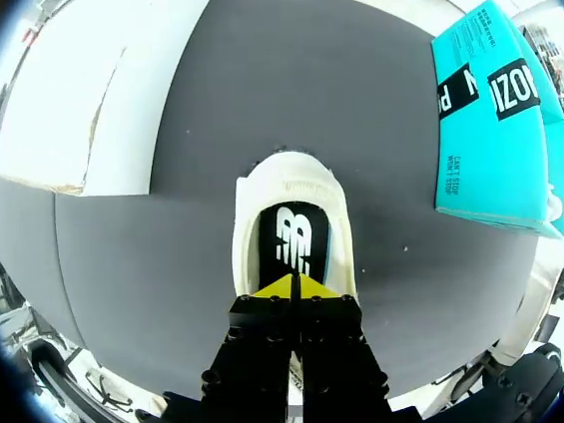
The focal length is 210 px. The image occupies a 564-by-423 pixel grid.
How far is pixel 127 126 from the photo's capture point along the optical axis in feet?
0.434

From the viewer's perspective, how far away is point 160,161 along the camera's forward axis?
0.192 meters

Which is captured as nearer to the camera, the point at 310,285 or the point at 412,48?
the point at 310,285

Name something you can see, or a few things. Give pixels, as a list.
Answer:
- black logo insole (293,239)

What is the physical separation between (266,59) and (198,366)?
1.307 feet

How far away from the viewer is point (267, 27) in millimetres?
181

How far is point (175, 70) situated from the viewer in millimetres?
180

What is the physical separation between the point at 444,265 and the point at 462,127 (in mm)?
191

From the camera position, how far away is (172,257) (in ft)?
0.668

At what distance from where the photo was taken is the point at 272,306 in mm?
80

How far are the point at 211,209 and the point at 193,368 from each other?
9.33 inches

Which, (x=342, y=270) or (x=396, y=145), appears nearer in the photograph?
(x=342, y=270)

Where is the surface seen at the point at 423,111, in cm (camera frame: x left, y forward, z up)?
(-18.1, 20.4, 12.8)

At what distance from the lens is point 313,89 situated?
0.194m

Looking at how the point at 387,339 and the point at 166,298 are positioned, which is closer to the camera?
the point at 166,298

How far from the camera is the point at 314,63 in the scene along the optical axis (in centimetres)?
19.1

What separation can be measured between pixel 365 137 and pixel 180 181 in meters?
0.199

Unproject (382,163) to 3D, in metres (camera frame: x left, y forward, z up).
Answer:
(-0.109, 0.208, 0.052)
